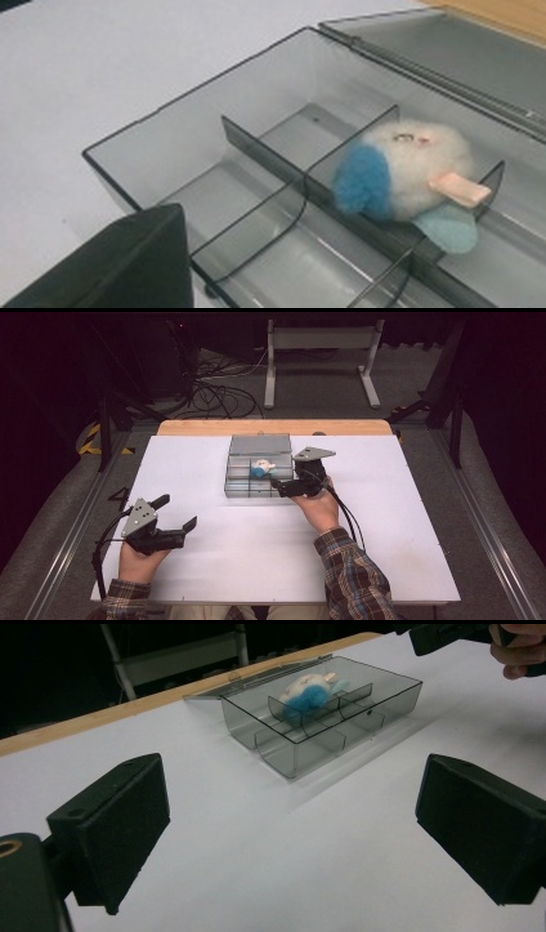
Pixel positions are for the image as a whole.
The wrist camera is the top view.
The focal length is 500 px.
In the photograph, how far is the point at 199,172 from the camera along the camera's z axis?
256 millimetres

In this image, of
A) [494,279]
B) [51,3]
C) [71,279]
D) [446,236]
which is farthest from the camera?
[51,3]

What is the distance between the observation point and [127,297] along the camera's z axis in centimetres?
7.2

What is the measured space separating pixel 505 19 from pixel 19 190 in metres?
0.328

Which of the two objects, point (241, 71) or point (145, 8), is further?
point (145, 8)

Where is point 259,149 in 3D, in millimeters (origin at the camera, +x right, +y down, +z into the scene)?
(-5, -2, 233)

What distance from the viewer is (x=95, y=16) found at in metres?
0.415

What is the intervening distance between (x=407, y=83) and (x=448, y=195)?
0.070m

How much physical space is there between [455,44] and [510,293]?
0.565 feet

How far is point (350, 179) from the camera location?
185mm

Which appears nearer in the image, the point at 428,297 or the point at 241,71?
the point at 428,297

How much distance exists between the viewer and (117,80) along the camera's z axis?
340 millimetres

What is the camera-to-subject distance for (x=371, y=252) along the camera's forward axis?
19.6 cm

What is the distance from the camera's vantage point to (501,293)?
177 mm

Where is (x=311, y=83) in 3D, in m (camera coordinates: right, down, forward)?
(0.022, -0.039, 0.276)

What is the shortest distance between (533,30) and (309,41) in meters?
0.182

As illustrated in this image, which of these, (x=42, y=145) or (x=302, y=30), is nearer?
(x=302, y=30)

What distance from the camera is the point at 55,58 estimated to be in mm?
374

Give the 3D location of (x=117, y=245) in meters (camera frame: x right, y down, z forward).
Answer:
(-0.022, 0.014, 0.077)

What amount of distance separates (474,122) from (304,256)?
0.297 ft

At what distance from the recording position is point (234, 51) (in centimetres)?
34.7

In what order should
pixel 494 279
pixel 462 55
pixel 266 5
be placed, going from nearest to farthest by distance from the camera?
pixel 494 279 < pixel 462 55 < pixel 266 5

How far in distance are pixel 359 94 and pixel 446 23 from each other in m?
0.107
